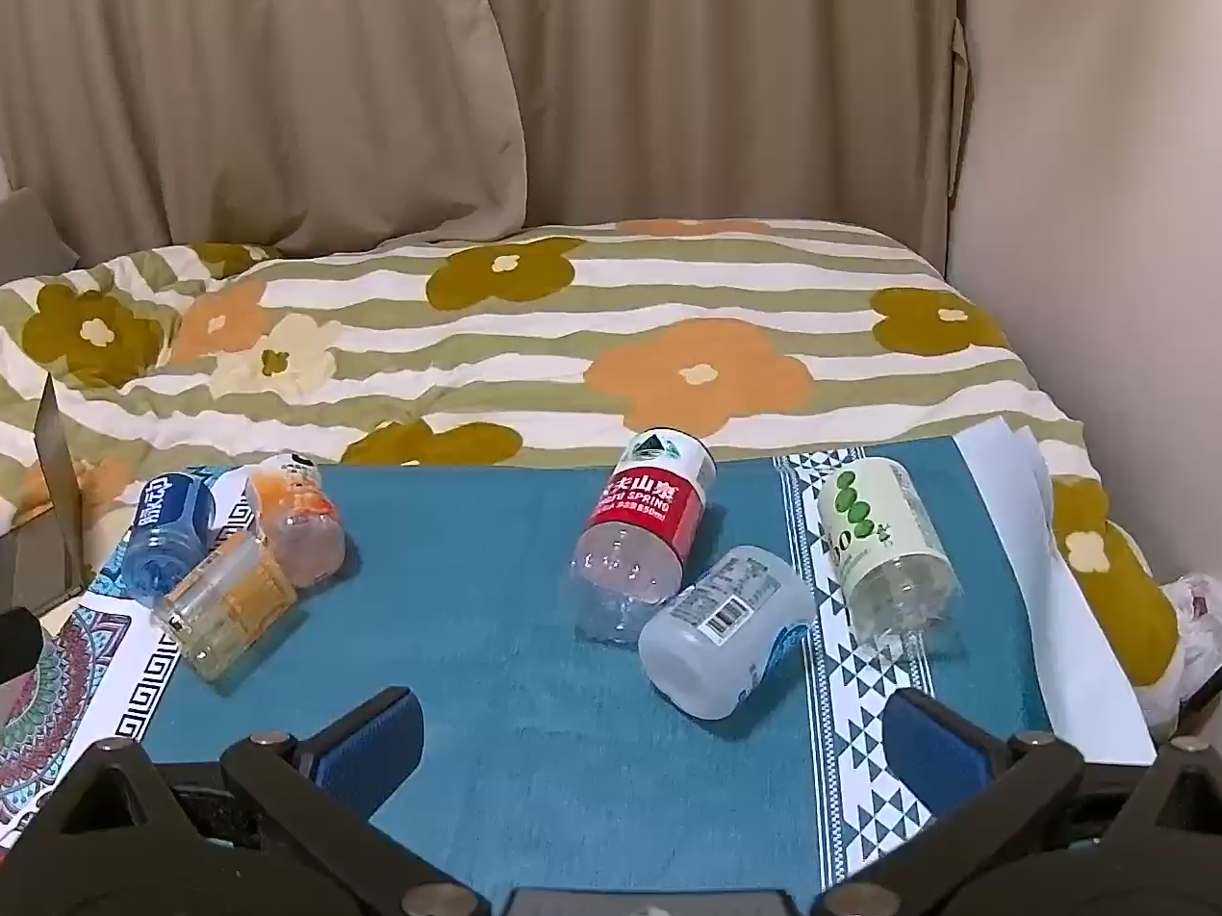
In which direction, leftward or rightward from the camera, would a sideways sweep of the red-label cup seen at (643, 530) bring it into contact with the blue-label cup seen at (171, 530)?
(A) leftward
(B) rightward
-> A
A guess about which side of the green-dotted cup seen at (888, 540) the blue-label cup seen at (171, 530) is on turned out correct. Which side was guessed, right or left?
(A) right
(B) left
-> B
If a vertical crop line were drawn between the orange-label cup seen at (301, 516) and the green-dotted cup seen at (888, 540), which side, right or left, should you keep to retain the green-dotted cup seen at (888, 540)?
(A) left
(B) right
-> B
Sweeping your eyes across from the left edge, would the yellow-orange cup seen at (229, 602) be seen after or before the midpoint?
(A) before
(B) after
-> A
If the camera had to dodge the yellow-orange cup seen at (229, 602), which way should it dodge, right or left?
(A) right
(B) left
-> A
